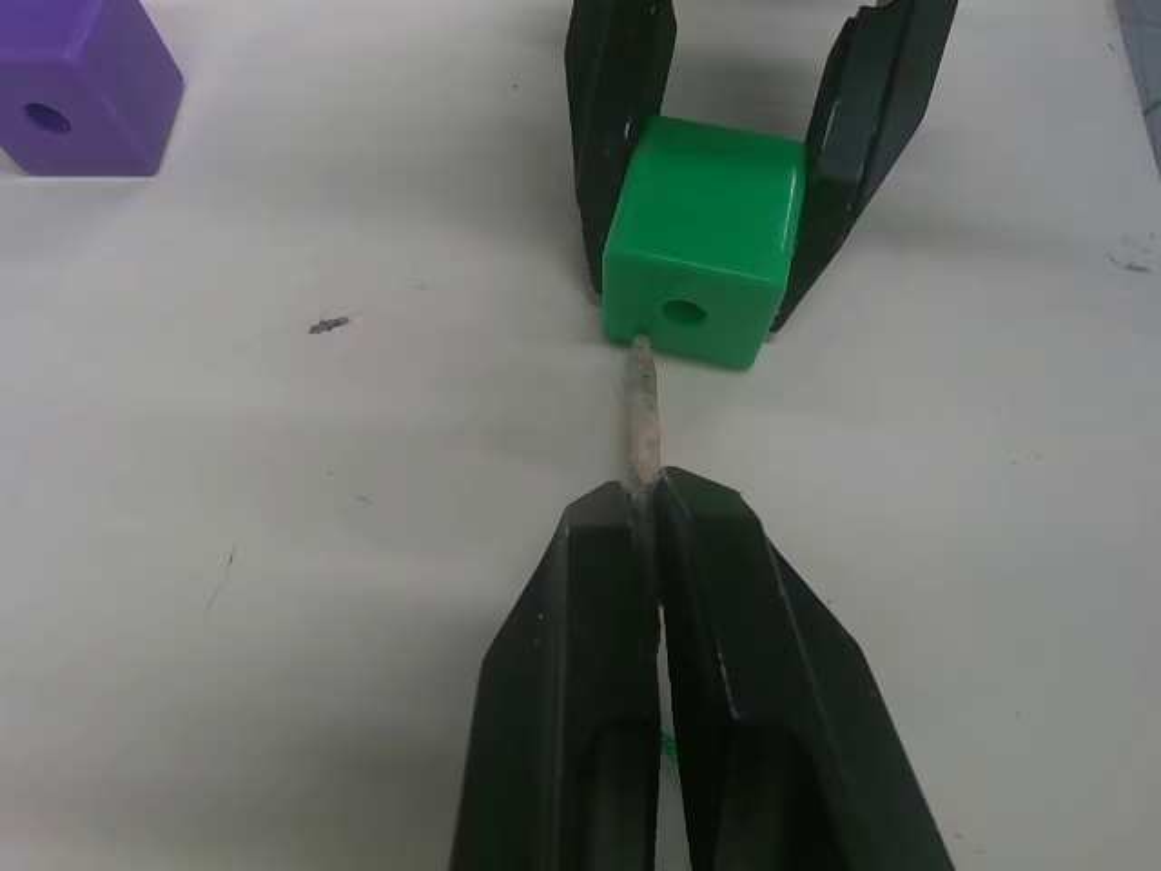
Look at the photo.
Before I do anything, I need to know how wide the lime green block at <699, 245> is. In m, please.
approximately 0.027 m
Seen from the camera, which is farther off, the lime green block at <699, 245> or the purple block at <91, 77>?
the purple block
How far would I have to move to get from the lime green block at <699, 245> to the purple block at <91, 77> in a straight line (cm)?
approximately 11.8 cm
